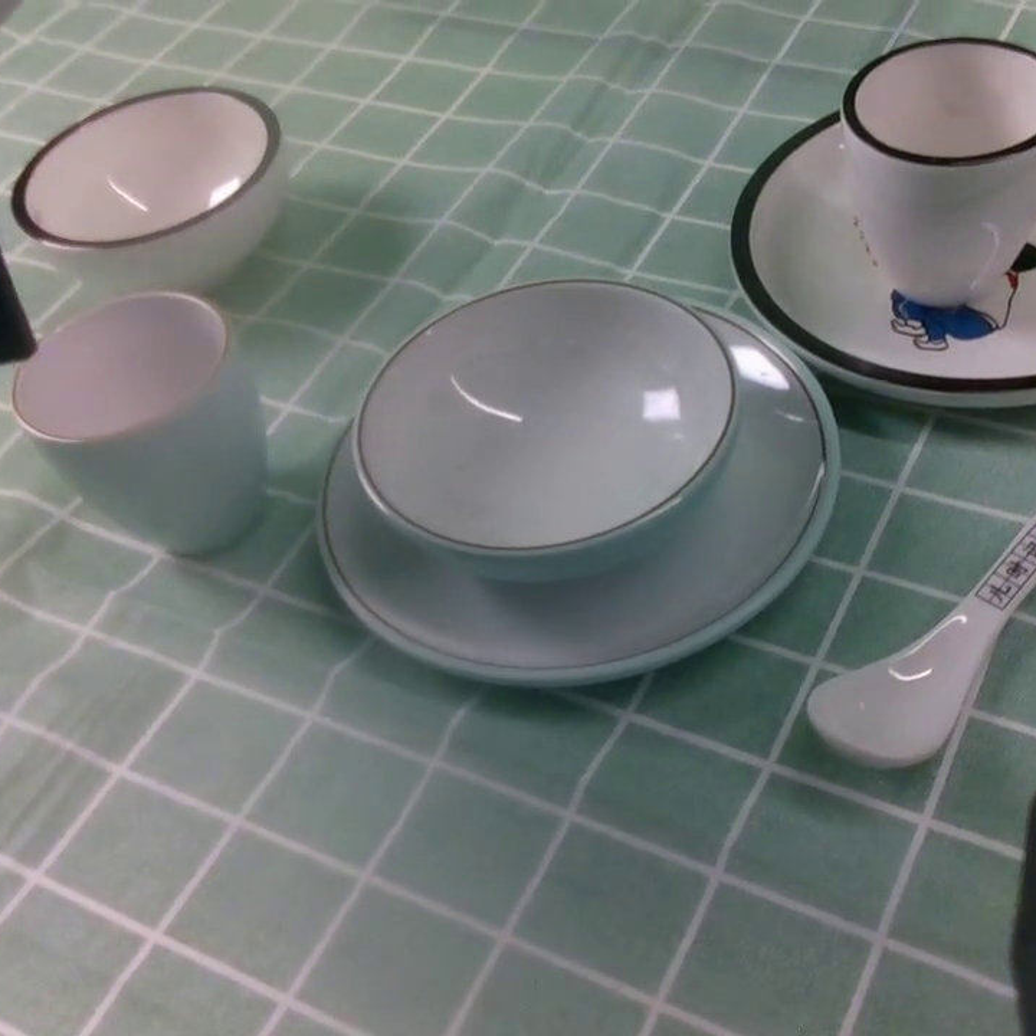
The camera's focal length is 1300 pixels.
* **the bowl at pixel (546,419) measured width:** 13 cm.
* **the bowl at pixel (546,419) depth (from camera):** 44 cm.
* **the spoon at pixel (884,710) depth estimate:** 38 cm.
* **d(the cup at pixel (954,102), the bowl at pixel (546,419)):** 19 cm.
